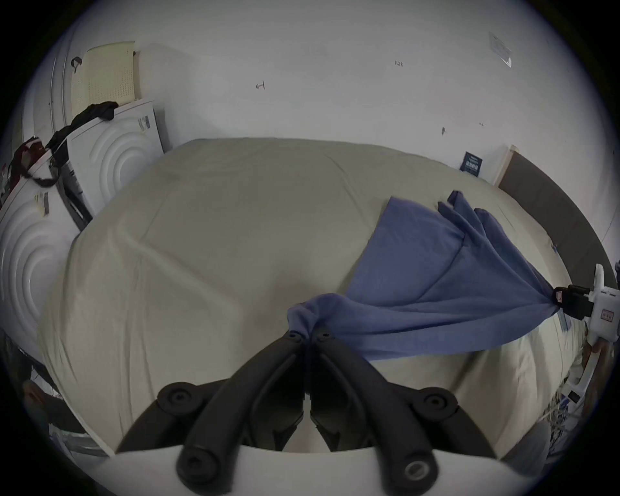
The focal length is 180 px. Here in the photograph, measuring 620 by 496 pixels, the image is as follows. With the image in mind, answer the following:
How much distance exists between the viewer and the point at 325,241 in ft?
0.928

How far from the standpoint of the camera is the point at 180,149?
2.050 feet

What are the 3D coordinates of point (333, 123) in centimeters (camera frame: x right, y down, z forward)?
(11.0, -61.9, 76.2)

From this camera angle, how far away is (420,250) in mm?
271

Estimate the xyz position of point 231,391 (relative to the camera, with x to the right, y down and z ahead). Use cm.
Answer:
(-2.8, 5.0, 4.7)

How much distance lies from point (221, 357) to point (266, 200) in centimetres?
28.8

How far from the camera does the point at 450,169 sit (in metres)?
0.713

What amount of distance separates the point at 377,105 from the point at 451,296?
898 mm

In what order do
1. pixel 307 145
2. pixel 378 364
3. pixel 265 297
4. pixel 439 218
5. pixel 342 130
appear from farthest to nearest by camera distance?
pixel 342 130
pixel 307 145
pixel 439 218
pixel 265 297
pixel 378 364

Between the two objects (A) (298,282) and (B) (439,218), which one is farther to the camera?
(B) (439,218)

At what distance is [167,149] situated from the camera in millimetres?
821

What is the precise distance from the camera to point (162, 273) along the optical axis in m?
0.217

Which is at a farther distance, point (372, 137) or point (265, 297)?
point (372, 137)

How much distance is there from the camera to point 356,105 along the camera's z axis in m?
0.684

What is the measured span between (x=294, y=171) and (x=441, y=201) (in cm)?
41.9

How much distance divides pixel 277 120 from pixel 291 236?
79.3cm

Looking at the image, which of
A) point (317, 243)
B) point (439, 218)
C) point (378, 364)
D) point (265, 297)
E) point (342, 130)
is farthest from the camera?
point (342, 130)

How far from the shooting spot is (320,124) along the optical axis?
2.531 ft

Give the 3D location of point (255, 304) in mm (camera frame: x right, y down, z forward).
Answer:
(-65, 66, 205)

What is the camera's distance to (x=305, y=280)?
233 millimetres

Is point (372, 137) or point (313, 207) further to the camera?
point (372, 137)

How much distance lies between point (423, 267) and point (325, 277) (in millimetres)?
158

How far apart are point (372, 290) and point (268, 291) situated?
0.430ft
